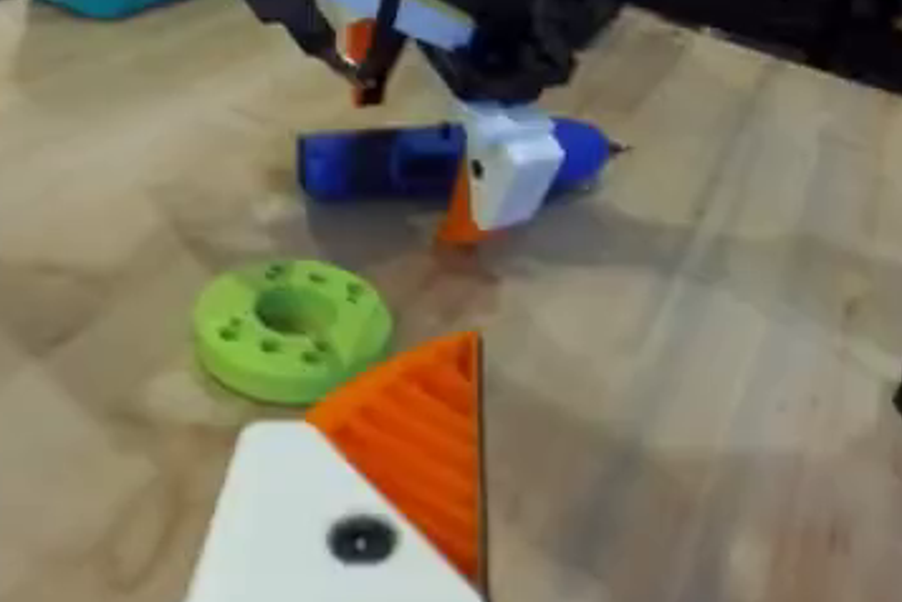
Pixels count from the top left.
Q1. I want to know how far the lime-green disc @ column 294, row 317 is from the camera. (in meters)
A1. around 0.438m

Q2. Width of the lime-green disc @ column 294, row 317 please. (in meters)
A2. around 0.085m

